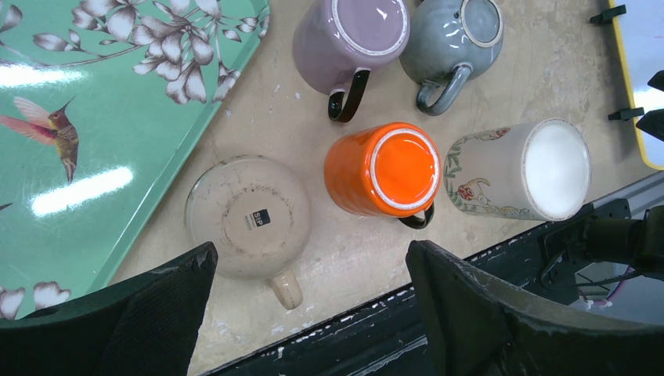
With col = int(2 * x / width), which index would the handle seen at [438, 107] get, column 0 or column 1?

Column 1

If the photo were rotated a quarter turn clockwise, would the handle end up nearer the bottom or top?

Bottom

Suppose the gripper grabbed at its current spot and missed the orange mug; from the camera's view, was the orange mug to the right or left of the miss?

Right

